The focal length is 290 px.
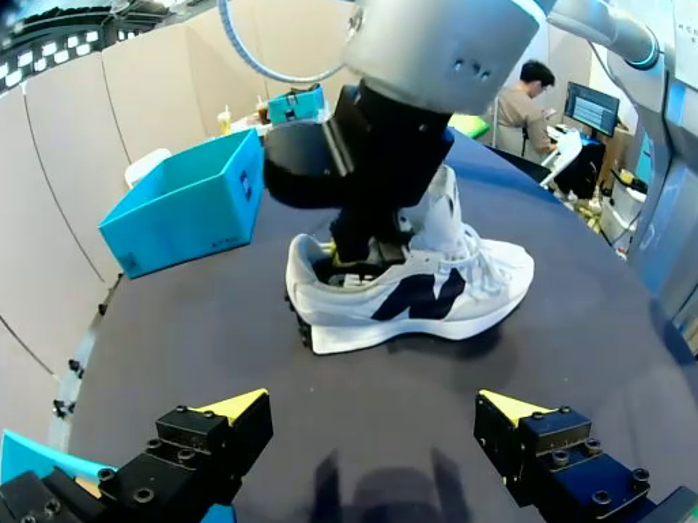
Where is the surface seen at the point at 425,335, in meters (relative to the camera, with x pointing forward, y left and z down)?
(0.304, -0.084, 0.082)

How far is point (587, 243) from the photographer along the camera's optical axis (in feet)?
1.256

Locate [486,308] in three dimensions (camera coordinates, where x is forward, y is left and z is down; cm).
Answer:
(27.6, -14.4, 4.8)

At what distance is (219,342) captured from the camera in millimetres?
335

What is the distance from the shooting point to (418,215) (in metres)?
0.237

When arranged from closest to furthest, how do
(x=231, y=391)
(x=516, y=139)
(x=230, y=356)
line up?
(x=231, y=391)
(x=230, y=356)
(x=516, y=139)

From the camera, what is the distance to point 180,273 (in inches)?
18.34

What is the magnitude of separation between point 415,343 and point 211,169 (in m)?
0.732

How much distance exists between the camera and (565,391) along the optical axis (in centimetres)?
21.5

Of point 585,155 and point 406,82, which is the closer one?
point 406,82

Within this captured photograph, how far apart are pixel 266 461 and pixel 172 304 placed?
30.6cm

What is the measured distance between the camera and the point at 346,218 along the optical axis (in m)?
0.242

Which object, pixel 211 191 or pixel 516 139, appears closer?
pixel 211 191

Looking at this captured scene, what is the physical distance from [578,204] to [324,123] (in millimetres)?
2585

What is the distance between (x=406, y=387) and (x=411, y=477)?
0.302 feet

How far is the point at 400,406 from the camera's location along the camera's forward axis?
24.7 centimetres

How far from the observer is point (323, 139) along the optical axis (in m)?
0.182

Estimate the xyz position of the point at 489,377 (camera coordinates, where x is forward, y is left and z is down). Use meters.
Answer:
(0.251, -0.142, 0.117)

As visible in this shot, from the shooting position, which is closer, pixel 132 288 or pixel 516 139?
pixel 132 288

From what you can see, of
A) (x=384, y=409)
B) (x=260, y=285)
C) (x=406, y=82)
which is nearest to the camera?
(x=406, y=82)

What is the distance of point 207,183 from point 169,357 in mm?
265

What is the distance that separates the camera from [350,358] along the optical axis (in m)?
0.297

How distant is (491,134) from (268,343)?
208.7cm
